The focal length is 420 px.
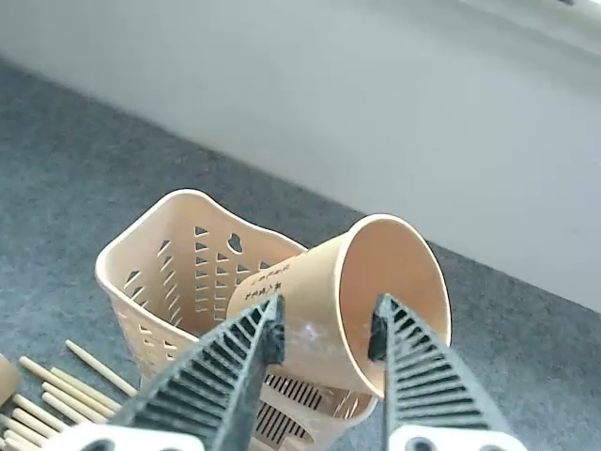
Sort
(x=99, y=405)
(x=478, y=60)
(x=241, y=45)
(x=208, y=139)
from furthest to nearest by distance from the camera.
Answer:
1. (x=208, y=139)
2. (x=241, y=45)
3. (x=478, y=60)
4. (x=99, y=405)

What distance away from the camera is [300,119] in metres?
0.431

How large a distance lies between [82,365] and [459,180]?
1.182 feet

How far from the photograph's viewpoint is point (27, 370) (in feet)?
1.021

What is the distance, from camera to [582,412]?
37.2cm

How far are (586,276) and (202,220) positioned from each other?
0.387 meters

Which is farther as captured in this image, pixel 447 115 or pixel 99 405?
pixel 447 115

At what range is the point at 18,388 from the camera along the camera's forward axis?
0.302 metres

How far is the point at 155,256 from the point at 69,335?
146mm

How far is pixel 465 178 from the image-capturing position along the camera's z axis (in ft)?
1.329

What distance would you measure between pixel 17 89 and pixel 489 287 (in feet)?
1.923

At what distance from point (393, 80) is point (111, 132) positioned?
32.5cm

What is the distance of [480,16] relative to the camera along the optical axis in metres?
0.308

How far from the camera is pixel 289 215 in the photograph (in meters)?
0.458

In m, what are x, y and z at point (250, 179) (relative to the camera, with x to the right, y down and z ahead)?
(-0.070, -0.053, 0.482)

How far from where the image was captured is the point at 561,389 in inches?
15.05

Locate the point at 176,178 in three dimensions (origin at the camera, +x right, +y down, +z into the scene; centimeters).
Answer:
(-14.8, -5.2, 46.2)

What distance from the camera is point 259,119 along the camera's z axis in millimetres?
450

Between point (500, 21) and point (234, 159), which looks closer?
point (500, 21)

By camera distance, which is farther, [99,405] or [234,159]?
[234,159]

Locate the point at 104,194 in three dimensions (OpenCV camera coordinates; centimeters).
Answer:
(-20.8, -3.1, 42.8)

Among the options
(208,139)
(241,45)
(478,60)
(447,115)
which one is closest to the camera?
(478,60)

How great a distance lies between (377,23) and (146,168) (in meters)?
0.281
